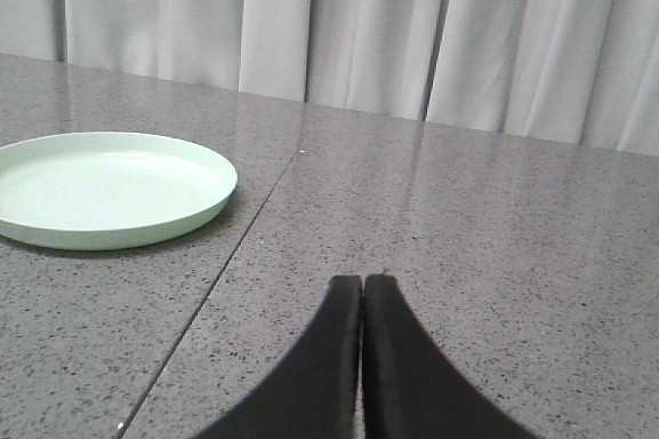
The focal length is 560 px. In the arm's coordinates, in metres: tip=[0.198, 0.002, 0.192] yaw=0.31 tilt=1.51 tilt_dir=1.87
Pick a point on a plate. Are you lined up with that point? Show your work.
Plate: pixel (80, 190)
Where the gripper would land if it went straight down: below the image
Error right in the image ≈ -0.195 m
Error up in the image ≈ 0.289 m
Image right, in the arm's axes = (cos(yaw), sin(yaw)) = (cos(0.31), sin(0.31)) = (0.952, 0.305)
Image up, in the arm's axes = (-sin(yaw), cos(yaw)) = (-0.305, 0.952)
Move = error right × image right + error up × image up = -0.195 × (0.952, 0.305) + 0.289 × (-0.305, 0.952) = (-0.274, 0.216) m
New position = tip + move = (0.198, 0.002) + (-0.274, 0.216) = (-0.076, 0.218) m
Distance to move = √((-0.274)² + 0.216²) = 0.349 m
Lined up (within 0.02 m)? 0.349 ≥ 0.02, so no
